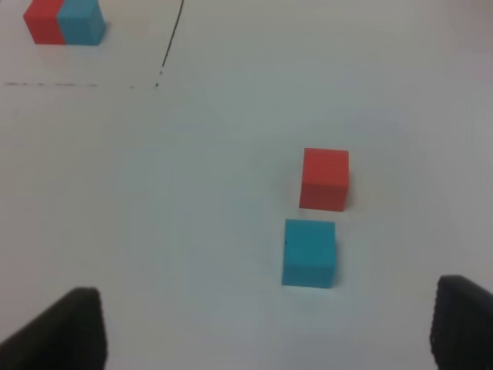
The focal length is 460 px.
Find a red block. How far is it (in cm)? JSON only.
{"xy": [326, 166], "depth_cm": 39.4}
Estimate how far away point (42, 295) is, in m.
0.367
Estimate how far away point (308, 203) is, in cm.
40.7
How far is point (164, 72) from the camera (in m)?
0.547
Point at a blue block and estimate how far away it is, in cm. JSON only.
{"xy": [309, 239], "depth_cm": 35.6}
